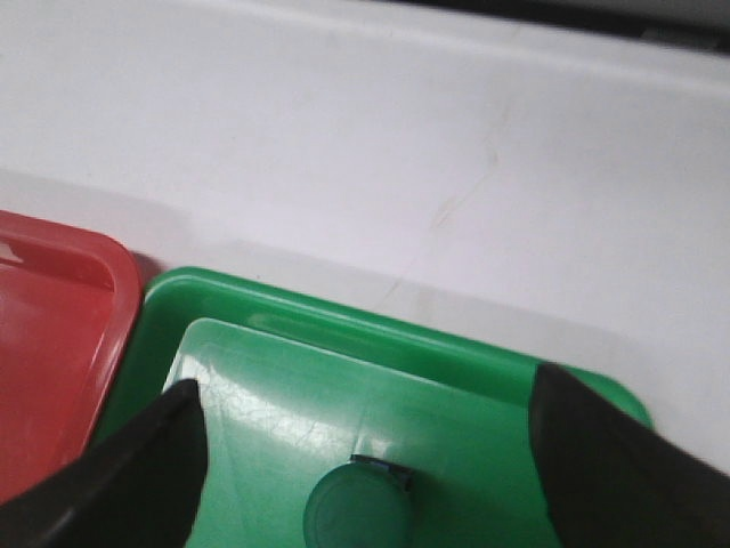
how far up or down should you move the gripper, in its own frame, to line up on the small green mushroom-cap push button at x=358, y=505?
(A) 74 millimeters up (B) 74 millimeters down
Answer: B
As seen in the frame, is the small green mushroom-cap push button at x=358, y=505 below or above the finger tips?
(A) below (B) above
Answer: A
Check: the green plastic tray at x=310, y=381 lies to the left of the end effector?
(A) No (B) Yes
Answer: B
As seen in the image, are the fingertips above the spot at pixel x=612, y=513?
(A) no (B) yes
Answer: B
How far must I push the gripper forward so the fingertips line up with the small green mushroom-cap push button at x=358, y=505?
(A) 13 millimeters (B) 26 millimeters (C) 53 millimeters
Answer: C
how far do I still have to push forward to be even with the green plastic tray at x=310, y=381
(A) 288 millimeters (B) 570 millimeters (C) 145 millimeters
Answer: C
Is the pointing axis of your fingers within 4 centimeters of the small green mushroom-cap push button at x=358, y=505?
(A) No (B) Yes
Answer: A
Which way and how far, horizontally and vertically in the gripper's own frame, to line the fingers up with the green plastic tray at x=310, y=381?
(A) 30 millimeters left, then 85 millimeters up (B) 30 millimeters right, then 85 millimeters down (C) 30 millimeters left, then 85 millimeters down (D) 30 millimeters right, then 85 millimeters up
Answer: C
